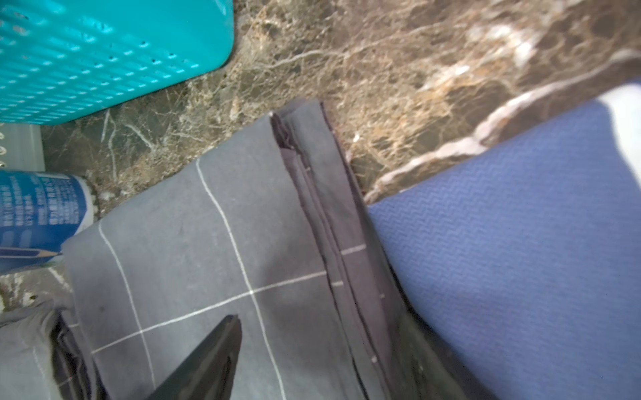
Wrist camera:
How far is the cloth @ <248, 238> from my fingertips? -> About 4.9 cm.
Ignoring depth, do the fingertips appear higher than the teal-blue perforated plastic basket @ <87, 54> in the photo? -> No.
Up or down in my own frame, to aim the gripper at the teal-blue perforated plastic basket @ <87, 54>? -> Up.
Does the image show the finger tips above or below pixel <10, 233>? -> Below.
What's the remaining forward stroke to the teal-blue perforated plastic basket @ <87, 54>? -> About 5.3 cm.
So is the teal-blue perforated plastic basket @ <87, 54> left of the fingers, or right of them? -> Left.
